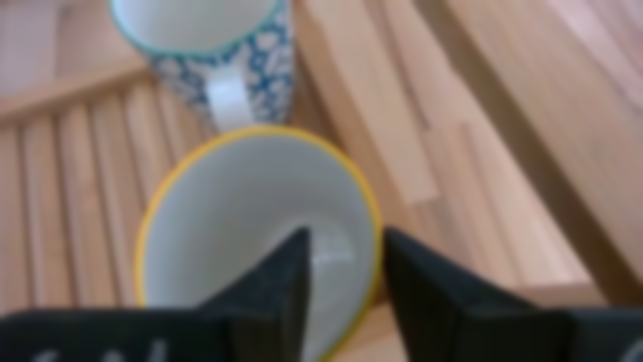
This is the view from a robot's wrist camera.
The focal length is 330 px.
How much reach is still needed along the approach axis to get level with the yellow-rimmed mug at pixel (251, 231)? The along-axis distance from the fingertips to the yellow-rimmed mug at pixel (251, 231) works out to 1.0 inches.
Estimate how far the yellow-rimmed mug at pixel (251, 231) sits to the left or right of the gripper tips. The side-to-side move that centers the gripper on the yellow-rimmed mug at pixel (251, 231) is 1.5 inches left.
